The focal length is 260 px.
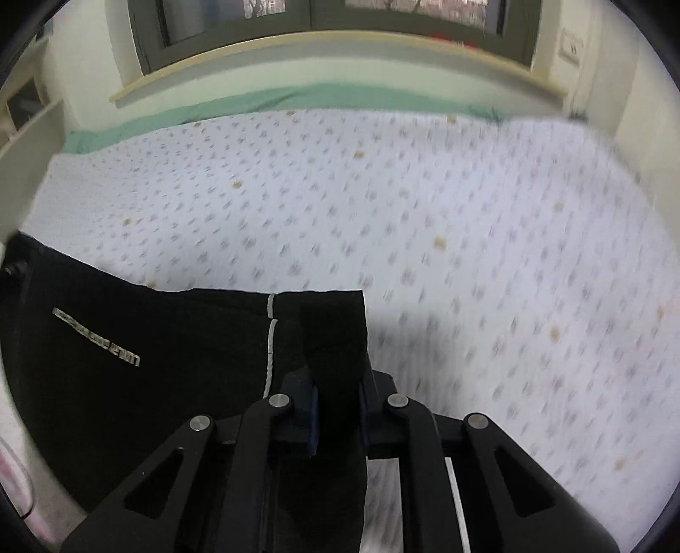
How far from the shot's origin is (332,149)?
372 mm

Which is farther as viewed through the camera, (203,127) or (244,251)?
(203,127)

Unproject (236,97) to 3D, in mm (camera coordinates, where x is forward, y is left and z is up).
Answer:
(448, 235, 425)

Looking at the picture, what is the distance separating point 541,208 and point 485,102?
277 millimetres

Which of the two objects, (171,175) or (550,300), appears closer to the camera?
(550,300)

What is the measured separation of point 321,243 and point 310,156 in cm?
17.1

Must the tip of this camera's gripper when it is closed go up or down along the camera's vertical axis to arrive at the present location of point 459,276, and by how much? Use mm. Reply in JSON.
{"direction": "up", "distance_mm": 45}

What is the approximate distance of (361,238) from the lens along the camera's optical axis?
0.293 metres

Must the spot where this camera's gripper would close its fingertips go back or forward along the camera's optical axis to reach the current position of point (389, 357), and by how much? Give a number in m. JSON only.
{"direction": "forward", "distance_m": 0.099}

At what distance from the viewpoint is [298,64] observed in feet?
1.418

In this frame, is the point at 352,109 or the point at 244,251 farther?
the point at 352,109

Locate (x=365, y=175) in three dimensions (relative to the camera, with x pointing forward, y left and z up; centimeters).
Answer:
(34.0, -3.6, 15.2)

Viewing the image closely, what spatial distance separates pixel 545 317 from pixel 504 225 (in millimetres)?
131

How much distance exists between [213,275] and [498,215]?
36.6cm

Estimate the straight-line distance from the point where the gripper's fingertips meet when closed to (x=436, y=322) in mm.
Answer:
146

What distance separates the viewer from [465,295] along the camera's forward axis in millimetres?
251

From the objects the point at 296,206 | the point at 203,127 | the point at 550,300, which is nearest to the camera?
the point at 550,300

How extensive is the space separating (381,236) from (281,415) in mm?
249

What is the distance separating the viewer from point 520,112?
327 millimetres

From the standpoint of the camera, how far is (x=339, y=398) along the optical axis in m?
0.092

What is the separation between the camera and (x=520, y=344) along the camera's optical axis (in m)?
0.217

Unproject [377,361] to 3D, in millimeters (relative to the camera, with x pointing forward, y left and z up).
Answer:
(227, -34, -70)

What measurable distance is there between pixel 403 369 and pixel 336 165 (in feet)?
0.948

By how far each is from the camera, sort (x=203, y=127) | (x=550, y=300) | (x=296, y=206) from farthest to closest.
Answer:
(x=203, y=127), (x=296, y=206), (x=550, y=300)

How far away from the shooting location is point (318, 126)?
397mm

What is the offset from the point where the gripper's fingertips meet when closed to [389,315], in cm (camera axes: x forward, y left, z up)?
(11.9, -4.7, 0.6)

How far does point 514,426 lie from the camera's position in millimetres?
179
